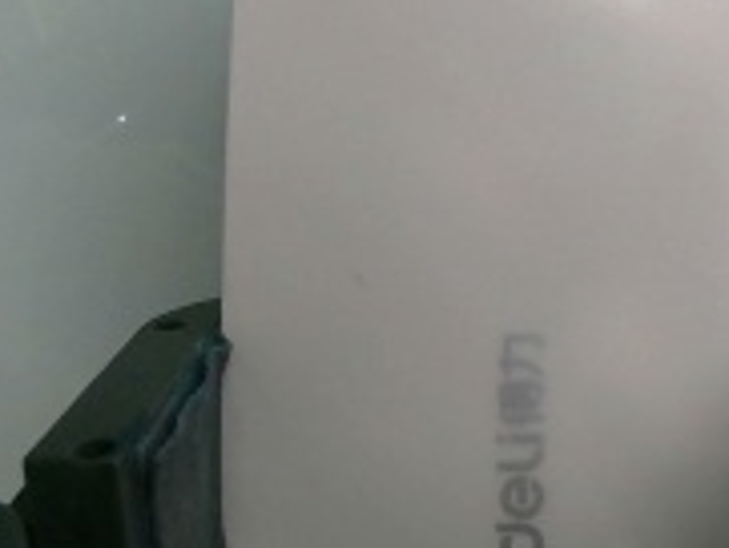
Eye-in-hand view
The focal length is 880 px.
Length of the straight line joining the point at (324, 485) and the point at (436, 529) (centimeters)? Answer in JSON.

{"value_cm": 1.2}

the depth at the point at (118, 380) (centimeters)? Answer in JSON.

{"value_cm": 8.2}

camera to the point at (412, 74) distance pls
(in centimeters) Answer in JSON.

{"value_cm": 9.1}

